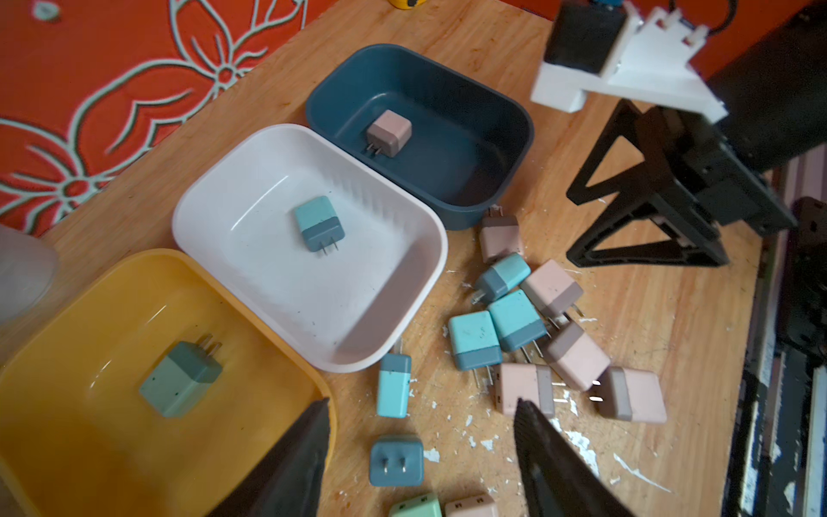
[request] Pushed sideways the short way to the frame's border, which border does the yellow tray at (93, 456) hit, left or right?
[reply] left
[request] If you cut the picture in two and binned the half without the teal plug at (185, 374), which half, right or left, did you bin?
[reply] right
